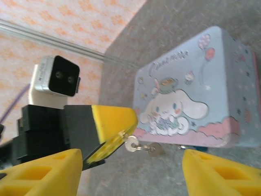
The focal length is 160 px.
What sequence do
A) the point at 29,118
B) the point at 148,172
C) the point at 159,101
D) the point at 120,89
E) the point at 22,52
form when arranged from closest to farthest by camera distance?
the point at 29,118, the point at 159,101, the point at 148,172, the point at 120,89, the point at 22,52

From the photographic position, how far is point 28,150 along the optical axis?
5.07 inches

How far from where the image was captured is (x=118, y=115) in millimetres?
143

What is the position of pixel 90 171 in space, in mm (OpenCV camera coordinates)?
(-183, 326, 686)

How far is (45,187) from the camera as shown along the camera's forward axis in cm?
5.8

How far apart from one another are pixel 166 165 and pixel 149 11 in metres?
0.43

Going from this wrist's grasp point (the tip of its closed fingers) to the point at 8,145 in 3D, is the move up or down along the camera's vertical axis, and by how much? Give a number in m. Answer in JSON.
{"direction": "down", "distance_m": 0.019}

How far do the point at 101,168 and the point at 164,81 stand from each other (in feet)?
1.54

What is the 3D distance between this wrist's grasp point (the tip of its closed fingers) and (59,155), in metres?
0.04

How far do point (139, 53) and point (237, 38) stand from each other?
290 mm

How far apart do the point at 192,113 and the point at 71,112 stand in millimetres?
127

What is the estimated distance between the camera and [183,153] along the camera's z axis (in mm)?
270

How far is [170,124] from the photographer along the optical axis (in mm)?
204

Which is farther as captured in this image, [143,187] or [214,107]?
[143,187]

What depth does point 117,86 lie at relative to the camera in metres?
0.58

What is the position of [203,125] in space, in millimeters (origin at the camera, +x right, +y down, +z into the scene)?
(73, 29, 162)

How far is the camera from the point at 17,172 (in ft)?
0.22

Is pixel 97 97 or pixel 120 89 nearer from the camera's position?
pixel 120 89

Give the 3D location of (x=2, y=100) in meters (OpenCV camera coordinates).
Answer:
(-0.521, 0.014, 0.633)

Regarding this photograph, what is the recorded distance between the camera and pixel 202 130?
162 mm

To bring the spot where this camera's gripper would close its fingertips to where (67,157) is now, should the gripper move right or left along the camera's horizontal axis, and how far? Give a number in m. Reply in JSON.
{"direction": "left", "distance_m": 0.032}

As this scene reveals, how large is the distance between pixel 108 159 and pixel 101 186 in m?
0.10

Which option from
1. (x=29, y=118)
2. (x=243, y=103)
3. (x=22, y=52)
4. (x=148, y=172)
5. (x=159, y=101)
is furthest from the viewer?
(x=22, y=52)

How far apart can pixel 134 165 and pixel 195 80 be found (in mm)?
292

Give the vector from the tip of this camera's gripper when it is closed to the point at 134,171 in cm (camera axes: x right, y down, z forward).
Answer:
(0.5, 14.7, 29.3)

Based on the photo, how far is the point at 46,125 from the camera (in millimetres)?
148

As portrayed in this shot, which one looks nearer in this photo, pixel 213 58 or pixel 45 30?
pixel 213 58
